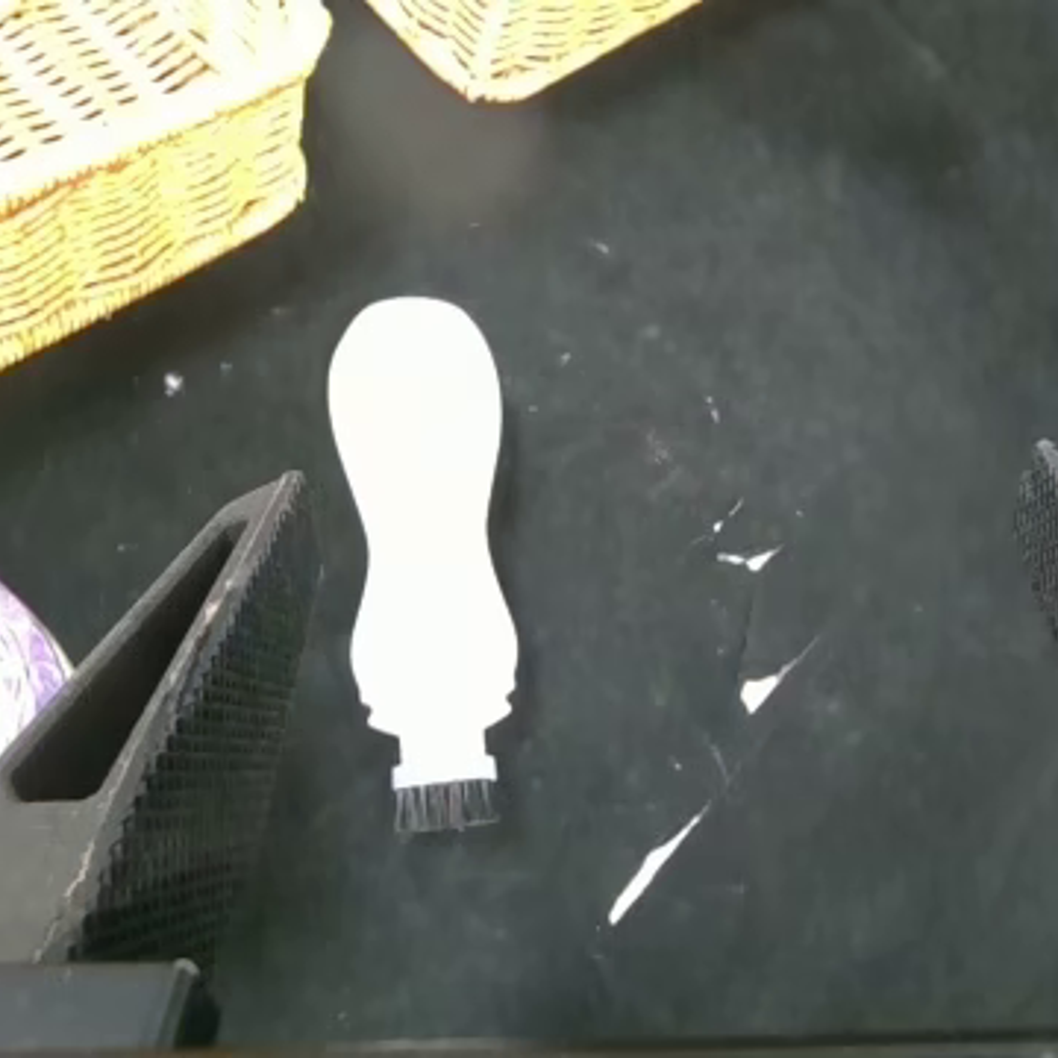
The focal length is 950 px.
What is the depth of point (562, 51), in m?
0.36
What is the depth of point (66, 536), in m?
0.25
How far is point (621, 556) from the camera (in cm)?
29.5
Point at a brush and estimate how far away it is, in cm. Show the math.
Location: (418, 559)
Edge pixels: (407, 297), (444, 831)
Size in pixels = sqrt((444 - 407)^2 + (831 - 297)^2) = 535 px
Real size: about 14.9 cm
Depth = focal length * real size / size in pixels = 950 * 14.9 / 535 = 26.5 cm
